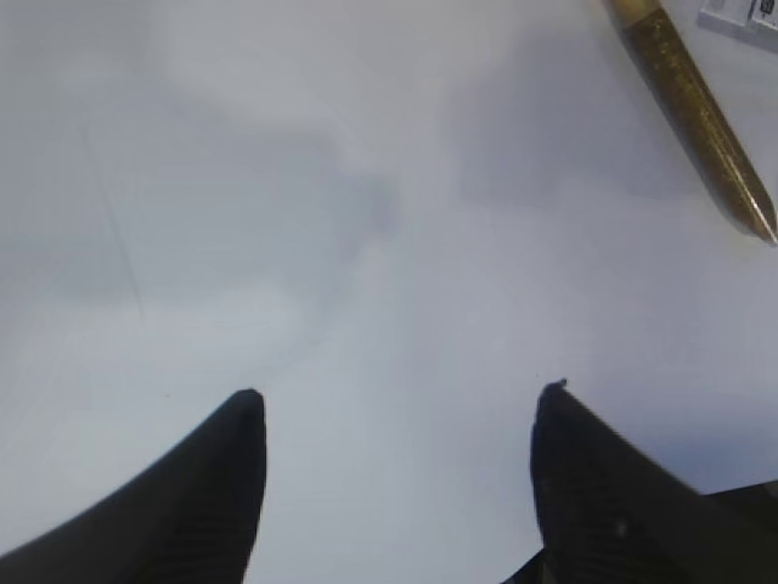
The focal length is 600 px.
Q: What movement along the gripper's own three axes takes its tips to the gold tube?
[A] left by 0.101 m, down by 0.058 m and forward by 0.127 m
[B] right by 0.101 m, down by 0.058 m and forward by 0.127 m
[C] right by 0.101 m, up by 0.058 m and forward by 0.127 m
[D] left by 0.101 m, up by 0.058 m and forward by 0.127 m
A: C
